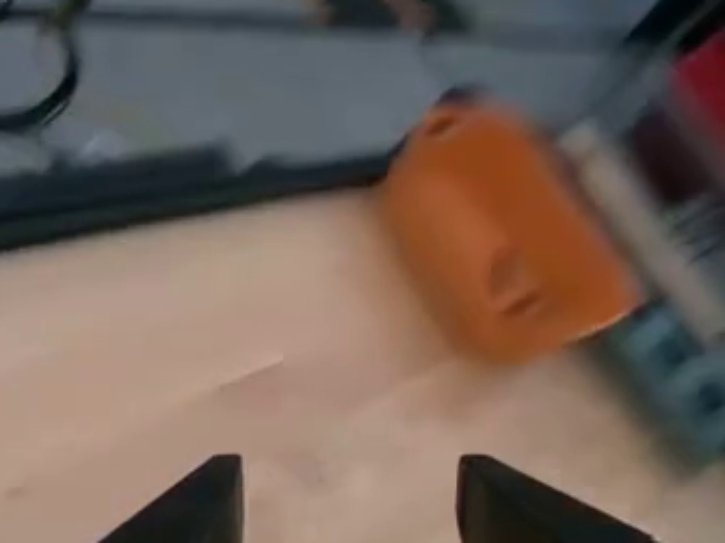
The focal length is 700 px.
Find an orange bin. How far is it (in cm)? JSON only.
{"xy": [501, 228], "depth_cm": 61.9}
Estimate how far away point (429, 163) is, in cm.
52.2
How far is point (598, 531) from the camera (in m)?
0.076
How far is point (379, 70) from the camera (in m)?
2.155
